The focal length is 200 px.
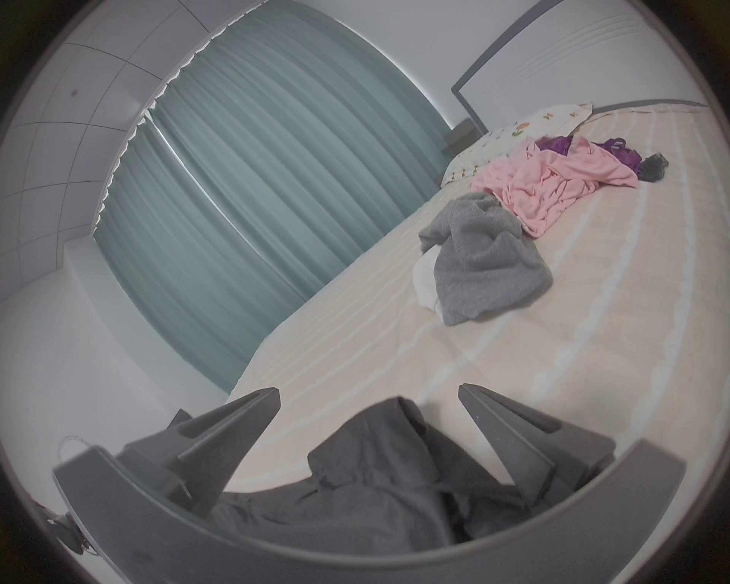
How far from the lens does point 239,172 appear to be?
1.140 meters

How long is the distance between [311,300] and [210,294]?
115.1cm

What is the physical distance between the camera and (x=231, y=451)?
4.9cm

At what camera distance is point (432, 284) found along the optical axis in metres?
0.274

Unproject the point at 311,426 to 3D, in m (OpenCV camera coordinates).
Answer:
(-0.078, 0.198, 0.253)

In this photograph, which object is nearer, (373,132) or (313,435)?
(313,435)

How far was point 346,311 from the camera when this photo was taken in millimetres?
531

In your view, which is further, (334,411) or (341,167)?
(341,167)

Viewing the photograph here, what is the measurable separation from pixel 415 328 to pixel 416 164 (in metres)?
1.402

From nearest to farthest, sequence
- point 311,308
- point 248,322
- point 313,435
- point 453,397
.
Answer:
point 453,397 < point 313,435 < point 311,308 < point 248,322

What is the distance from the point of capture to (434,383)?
0.183 metres

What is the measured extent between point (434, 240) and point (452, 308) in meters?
0.155

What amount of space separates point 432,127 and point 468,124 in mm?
330

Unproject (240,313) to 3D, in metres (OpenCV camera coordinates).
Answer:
(-1.099, 0.182, 1.558)

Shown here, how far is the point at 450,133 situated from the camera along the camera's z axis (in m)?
1.094

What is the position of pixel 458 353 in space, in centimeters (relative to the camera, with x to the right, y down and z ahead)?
(9.9, 6.4, 19.0)

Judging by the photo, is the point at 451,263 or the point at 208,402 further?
the point at 208,402

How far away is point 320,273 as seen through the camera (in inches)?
57.42

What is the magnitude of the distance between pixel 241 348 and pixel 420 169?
7.240ft

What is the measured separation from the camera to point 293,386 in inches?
15.60

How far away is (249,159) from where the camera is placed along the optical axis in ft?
3.663

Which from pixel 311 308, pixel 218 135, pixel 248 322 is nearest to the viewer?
pixel 311 308

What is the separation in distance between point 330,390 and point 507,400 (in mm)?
284
